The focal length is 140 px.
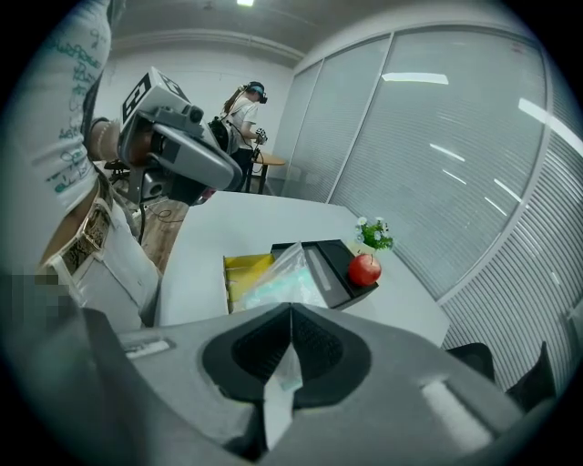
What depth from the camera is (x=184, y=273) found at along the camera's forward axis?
0.287 metres

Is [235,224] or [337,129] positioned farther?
[337,129]

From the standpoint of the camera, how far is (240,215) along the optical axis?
0.546m

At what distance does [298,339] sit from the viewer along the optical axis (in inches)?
3.53

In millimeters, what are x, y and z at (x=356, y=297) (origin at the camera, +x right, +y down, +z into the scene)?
(151, 147, 291)

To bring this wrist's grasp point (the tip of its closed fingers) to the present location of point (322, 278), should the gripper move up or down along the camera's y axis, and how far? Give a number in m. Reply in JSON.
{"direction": "down", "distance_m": 0.055}

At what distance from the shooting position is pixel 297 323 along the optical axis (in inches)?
3.67

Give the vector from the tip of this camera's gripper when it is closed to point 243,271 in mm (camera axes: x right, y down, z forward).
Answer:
(-121, 45, 238)

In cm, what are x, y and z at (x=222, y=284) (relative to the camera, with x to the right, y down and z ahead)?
(-16.9, 12.1, 30.4)

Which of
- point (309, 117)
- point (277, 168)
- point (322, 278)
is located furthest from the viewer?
point (277, 168)

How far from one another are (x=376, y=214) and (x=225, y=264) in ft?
3.000

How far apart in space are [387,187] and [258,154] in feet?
4.586

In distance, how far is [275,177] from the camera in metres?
2.519

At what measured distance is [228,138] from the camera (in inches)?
39.53

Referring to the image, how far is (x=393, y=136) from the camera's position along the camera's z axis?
656mm

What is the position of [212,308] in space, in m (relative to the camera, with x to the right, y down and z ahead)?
(-0.171, 0.160, 0.252)

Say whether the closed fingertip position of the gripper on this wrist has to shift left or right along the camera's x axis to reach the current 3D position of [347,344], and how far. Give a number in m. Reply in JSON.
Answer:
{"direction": "right", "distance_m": 0.031}

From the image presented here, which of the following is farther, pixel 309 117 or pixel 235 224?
pixel 309 117

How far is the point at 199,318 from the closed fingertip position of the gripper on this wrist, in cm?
24.9

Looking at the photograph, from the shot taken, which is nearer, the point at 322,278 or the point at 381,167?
the point at 322,278

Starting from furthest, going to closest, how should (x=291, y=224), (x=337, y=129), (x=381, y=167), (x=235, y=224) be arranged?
(x=337, y=129)
(x=381, y=167)
(x=291, y=224)
(x=235, y=224)

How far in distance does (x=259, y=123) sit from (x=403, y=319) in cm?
328.8

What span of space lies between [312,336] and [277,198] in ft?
2.490

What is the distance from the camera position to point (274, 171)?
256.3 centimetres

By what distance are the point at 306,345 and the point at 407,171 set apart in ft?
3.143

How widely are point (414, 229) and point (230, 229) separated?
35.62 inches

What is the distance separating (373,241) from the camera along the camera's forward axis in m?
0.483
